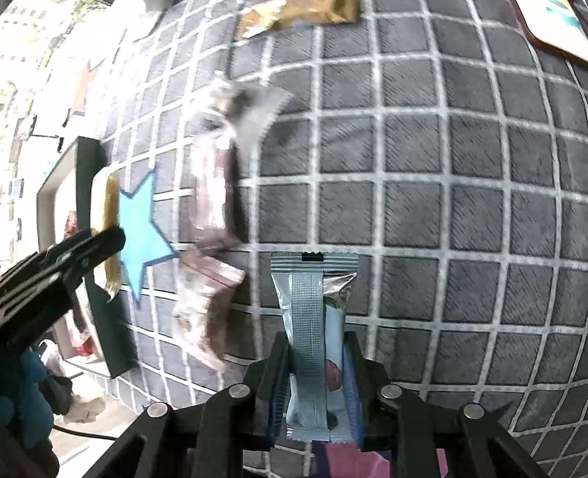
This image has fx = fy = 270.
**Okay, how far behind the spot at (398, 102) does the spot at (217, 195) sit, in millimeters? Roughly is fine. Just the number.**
41

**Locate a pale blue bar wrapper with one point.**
(311, 321)

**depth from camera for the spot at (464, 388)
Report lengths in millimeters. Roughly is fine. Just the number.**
111

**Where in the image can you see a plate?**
Plate not visible.

